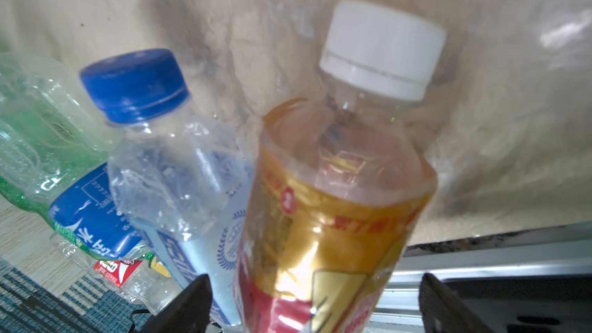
Which way, and how far, should the hand shift sideways to be centered on the red-and-gold-labelled bottle @ column 332, row 204? Maybe 0.5 cm to the right.
In this camera frame, is the red-and-gold-labelled bottle @ column 332, row 204 above or below where the gripper is pointing, i.e. should it move up or down? In the picture, up.
